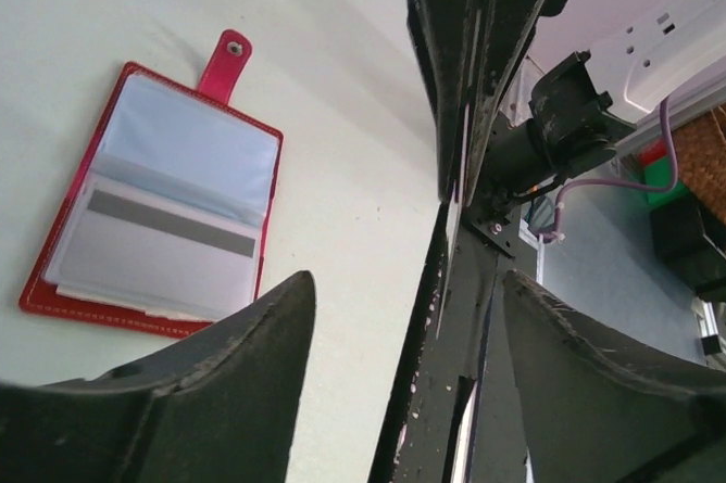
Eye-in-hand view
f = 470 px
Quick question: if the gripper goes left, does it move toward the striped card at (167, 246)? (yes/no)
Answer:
Yes
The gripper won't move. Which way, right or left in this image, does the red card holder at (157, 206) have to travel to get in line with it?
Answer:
Right
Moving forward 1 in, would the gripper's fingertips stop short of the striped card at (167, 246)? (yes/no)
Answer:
Yes
